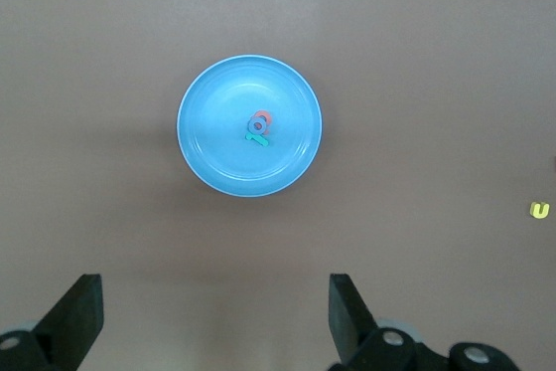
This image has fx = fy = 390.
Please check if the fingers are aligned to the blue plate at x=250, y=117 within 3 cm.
no
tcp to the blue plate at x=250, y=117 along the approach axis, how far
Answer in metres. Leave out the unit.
0.386
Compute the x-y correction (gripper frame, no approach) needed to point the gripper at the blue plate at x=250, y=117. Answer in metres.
right 0.023, up 0.055
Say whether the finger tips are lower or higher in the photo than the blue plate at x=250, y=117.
lower
